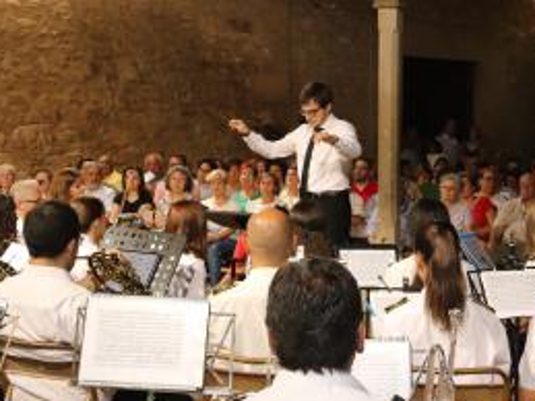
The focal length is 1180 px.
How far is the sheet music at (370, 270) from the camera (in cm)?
625.0
